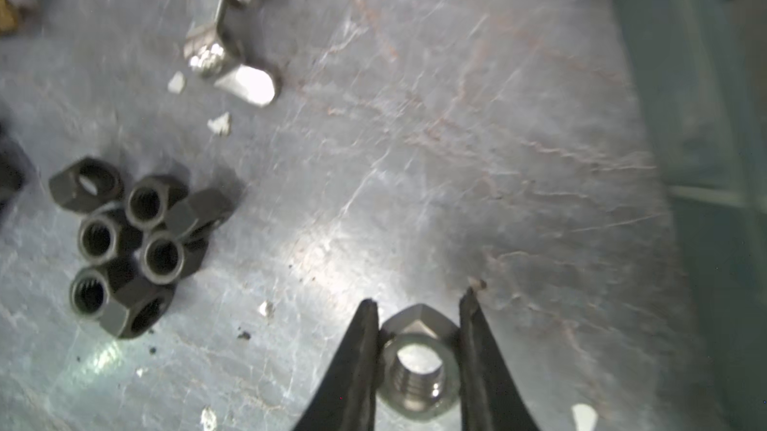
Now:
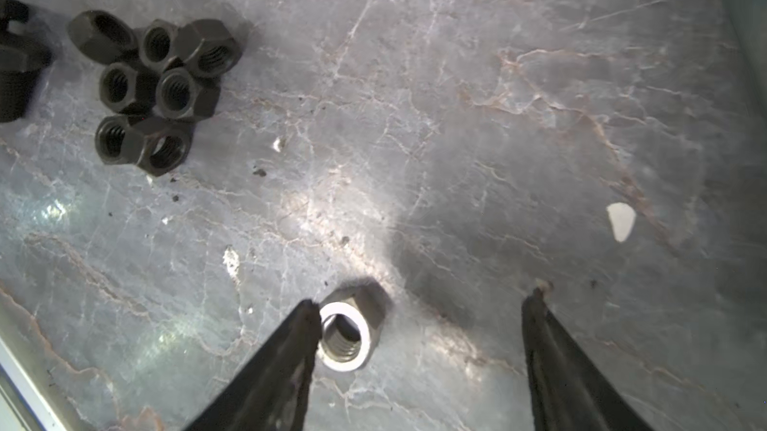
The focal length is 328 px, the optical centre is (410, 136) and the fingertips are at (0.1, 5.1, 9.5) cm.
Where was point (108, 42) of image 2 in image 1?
[92, 194]
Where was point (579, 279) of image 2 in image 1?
out of view
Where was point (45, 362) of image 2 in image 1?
out of view
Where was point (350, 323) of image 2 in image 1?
out of view
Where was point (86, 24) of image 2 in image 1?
[71, 181]
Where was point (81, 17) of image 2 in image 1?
[65, 172]
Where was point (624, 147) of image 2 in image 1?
[590, 353]
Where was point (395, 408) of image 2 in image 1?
out of view
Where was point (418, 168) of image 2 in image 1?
[400, 349]
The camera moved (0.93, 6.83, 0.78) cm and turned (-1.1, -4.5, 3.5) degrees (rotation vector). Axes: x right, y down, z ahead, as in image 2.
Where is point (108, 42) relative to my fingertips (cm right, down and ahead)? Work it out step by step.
In image 1: (92, 194)
Lens distortion: small
Without the rotation = (92, 194) rotated by (1.1, 4.5, -3.5) degrees = (143, 201)
Disparity in y = 201 - 42 = 159 px
Pixels from centre = 201 - 136 = 65 px
Depth = (focal length × move down - pixels from centre × move ahead) / disparity = (328 × 6.83 - 65 × 0.78) / 159 = (2240.24 - 50.7) / 159 = 2189.54 / 159 = 13.8 cm
Right of the camera ≈ -12.8 cm
Down from the camera ≈ -3.7 cm
From the fingertips = (right, down, depth) - fingertips = (-12.8, -3.7, 13.8) - (0.1, 5.1, 9.5) = (-12.9, -8.8, 4.3) cm
Between the fingers? no
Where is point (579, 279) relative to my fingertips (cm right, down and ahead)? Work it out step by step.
In image 1: out of view, so can't triangulate
Depth by eye ≈ 11.7 cm
Right of the camera ≈ 6.0 cm
Down from the camera ≈ 4.8 cm
From the fingertips = (right, down, depth) - fingertips = (6.0, 4.8, 11.7) - (0.1, 5.1, 9.5) = (5.9, -0.3, 2.2) cm
Between the fingers? no
